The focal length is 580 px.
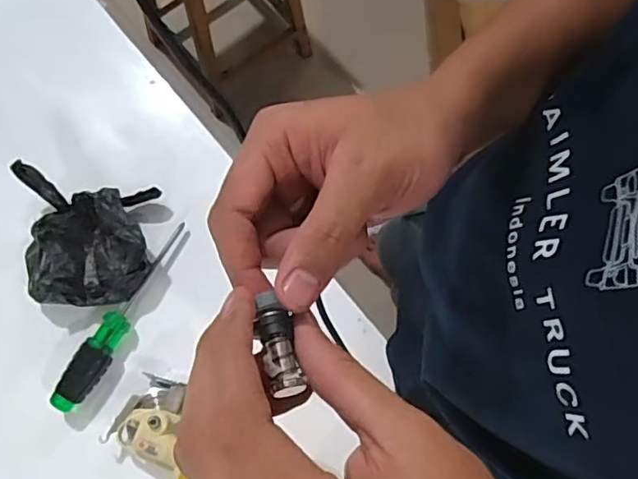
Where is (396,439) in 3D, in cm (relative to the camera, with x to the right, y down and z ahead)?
(2.7, 7.0, 20.3)

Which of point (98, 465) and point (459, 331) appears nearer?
point (459, 331)

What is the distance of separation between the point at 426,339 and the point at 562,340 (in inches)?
7.35

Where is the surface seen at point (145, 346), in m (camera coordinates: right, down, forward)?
(-0.182, 0.112, 0.606)

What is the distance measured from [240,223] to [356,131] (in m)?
0.065

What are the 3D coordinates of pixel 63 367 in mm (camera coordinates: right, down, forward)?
(-271, 136, 609)

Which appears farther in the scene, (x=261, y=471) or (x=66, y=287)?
(x=66, y=287)

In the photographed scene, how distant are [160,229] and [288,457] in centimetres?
50.2

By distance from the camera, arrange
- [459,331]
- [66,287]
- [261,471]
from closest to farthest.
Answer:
1. [261,471]
2. [459,331]
3. [66,287]

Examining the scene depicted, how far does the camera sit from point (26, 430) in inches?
24.00

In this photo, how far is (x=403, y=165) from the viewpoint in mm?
254

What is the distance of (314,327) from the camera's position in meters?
0.235

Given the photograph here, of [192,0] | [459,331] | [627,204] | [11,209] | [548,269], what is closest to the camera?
[627,204]

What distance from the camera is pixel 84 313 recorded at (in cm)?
61.7

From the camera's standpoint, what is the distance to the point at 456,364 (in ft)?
1.403

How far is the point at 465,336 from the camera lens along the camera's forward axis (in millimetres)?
408

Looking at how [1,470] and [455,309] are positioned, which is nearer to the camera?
[455,309]

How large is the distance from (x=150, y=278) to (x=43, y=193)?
0.474ft

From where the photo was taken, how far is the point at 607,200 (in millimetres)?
293

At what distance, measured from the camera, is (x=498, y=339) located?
14.46 inches

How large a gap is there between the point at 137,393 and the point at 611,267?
18.30 inches

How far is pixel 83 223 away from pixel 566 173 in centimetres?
47.9

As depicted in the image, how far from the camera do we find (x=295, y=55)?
159.0cm
